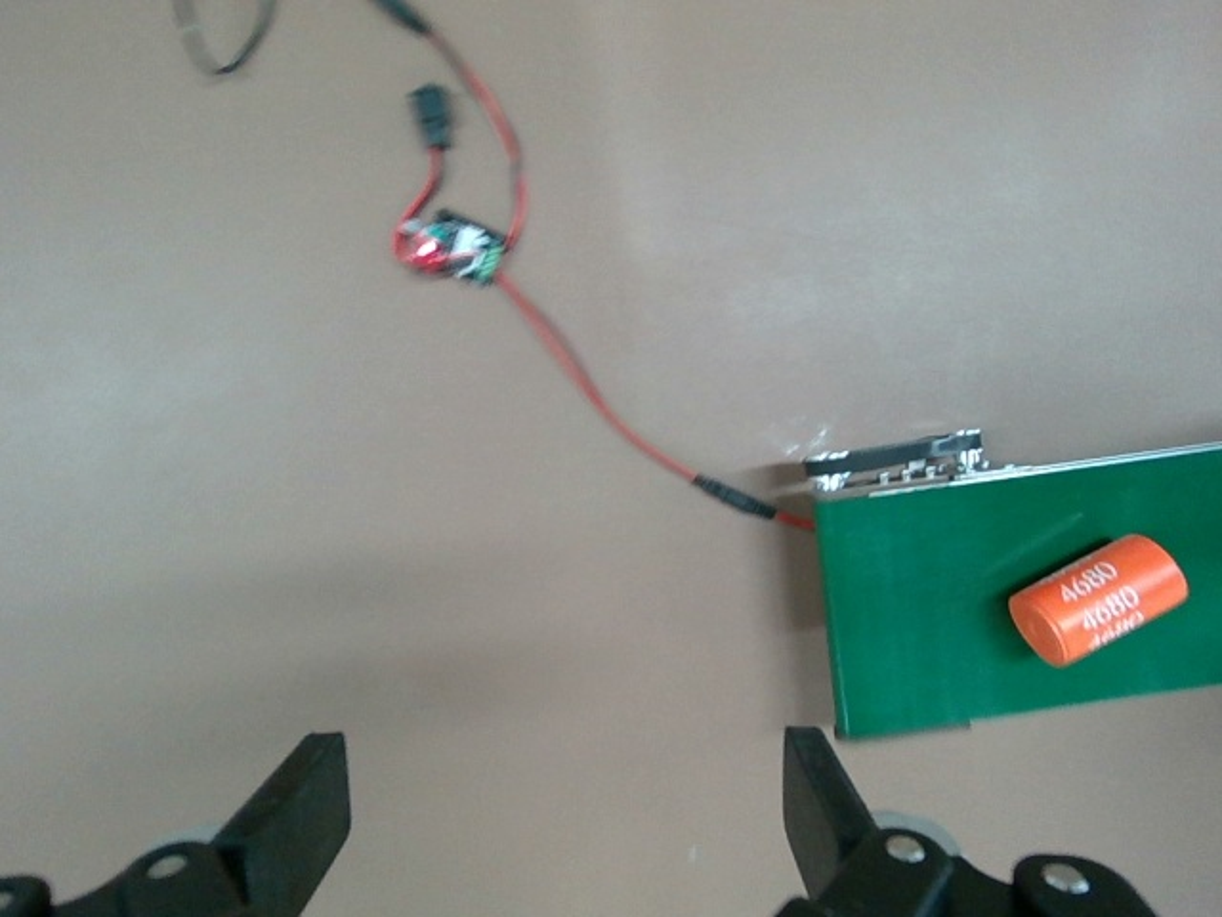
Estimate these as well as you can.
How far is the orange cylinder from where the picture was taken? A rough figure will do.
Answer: 0.42 m
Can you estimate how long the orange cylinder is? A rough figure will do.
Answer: 0.09 m
